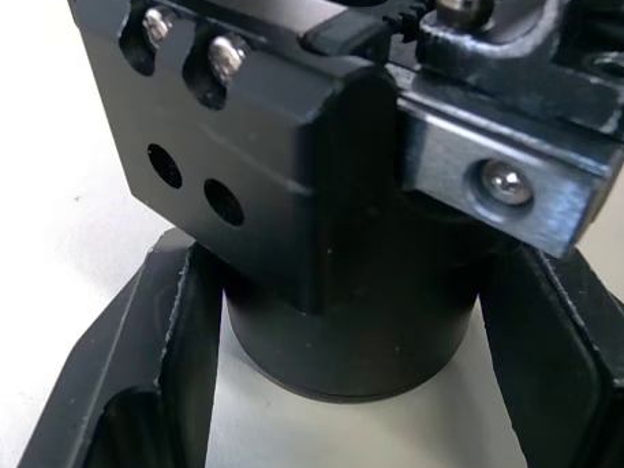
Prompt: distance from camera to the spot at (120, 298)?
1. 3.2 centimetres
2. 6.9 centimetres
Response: 2. 6.9 centimetres

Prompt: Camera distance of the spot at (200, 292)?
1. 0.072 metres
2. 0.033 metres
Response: 1. 0.072 metres

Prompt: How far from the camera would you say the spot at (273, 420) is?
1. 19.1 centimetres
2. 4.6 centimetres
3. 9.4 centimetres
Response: 3. 9.4 centimetres

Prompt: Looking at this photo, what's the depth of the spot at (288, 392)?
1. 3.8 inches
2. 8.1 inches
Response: 1. 3.8 inches

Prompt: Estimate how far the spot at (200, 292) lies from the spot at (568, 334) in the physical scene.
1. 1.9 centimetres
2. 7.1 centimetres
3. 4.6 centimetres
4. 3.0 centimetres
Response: 3. 4.6 centimetres

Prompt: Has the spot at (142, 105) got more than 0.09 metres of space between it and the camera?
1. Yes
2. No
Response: 2. No

